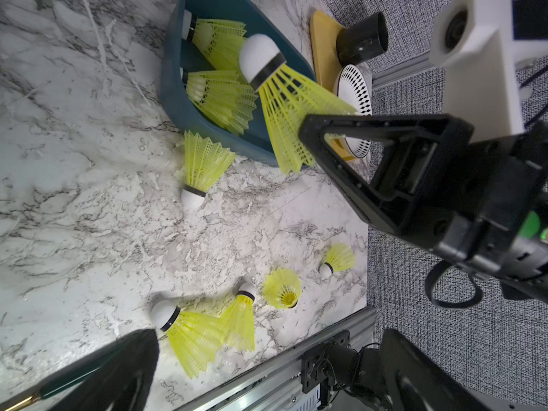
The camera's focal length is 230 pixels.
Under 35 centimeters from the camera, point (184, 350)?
yes
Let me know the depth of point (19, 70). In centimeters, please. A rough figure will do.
17
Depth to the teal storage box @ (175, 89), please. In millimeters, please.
213
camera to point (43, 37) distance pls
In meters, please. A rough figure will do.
0.19
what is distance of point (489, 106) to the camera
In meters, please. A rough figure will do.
0.12
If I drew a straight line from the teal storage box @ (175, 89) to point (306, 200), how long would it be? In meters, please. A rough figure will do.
0.32
